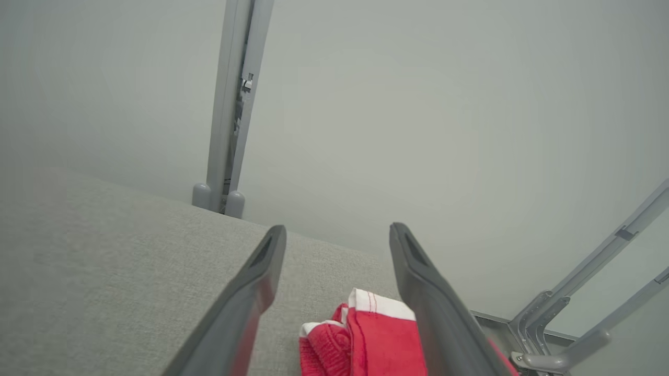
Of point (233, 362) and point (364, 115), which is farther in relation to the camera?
point (364, 115)

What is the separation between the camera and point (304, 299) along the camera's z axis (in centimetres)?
25.2

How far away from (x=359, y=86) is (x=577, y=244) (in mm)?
687

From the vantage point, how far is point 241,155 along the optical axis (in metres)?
0.579

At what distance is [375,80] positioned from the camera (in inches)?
19.21

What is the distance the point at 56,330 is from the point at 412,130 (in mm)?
559

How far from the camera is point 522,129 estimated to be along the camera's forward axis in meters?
0.518

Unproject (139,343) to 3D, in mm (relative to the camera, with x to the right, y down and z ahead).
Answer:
(-131, 91, 170)

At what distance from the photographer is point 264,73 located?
493 millimetres

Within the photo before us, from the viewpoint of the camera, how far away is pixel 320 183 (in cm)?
60.1

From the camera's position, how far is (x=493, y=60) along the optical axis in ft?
1.514

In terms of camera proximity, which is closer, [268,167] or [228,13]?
[228,13]

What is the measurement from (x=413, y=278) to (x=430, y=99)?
0.507 meters

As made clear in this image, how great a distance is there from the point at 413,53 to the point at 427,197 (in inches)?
11.89

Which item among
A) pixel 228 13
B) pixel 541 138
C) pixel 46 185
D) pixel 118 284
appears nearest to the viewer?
pixel 118 284

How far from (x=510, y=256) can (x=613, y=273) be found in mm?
315

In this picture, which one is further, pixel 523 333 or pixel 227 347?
pixel 523 333

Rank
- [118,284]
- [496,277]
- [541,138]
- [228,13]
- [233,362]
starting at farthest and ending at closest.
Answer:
1. [496,277]
2. [541,138]
3. [228,13]
4. [118,284]
5. [233,362]

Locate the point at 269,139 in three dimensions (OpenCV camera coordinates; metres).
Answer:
(-0.140, -0.150, 0.557)

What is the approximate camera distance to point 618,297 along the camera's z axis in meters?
0.726

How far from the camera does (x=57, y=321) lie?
0.161 meters

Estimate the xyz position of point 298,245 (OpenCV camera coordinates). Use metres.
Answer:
(-0.045, 0.046, 0.326)

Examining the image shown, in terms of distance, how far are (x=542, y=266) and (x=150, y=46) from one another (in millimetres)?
1045
